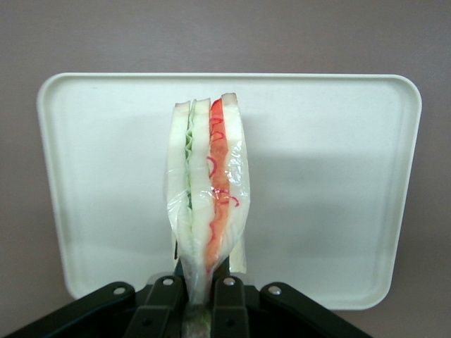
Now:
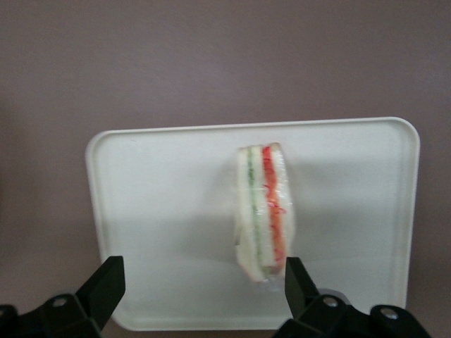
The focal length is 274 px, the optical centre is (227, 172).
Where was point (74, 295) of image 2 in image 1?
on the gripper
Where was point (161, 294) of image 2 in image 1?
[124, 265]
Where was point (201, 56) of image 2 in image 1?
out of view
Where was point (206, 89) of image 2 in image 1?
[182, 28]
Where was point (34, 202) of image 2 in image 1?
out of view
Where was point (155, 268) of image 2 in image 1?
[117, 236]
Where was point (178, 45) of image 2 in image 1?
out of view
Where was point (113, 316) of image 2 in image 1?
[68, 287]
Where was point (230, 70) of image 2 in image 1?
[211, 6]
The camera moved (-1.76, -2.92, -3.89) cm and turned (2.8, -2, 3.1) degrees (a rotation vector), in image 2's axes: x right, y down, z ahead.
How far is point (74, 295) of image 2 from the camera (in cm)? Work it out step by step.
In image 1: it moves with the camera, so can't triangulate
Depth by eye ~ 10.9 cm
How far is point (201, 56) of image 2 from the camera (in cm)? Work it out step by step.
In image 1: out of view, so can't triangulate
Depth by eye ~ 30.3 cm
